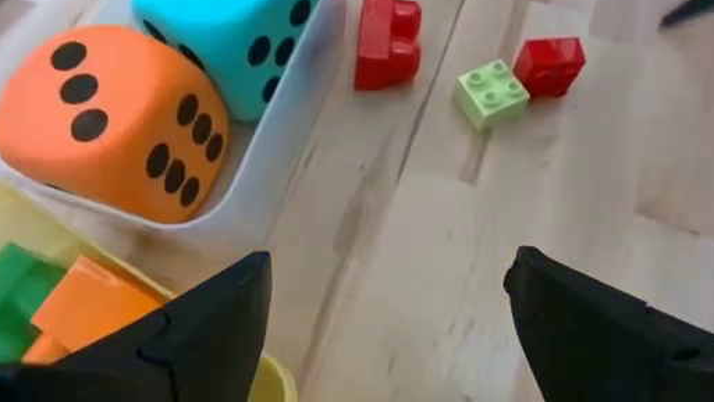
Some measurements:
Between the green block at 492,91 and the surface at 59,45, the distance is 22.9 centimeters.
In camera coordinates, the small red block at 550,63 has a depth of 25.9 centimeters.
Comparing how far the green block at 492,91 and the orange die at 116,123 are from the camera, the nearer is the orange die.
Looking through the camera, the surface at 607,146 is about 27.2 centimeters away.
